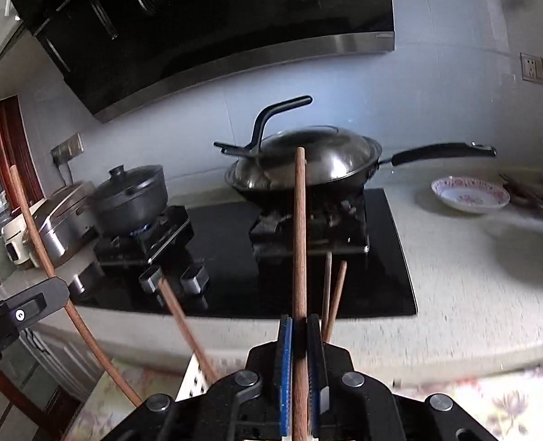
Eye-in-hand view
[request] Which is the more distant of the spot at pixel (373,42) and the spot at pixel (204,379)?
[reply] The spot at pixel (373,42), it's more distant.
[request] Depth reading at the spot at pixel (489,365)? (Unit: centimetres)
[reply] Approximately 22.9 centimeters.
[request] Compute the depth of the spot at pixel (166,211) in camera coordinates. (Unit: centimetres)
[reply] 71.5 centimeters or so.
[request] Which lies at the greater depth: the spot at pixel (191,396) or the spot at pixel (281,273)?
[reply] The spot at pixel (281,273), I'd say.
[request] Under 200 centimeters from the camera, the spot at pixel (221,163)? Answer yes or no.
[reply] yes
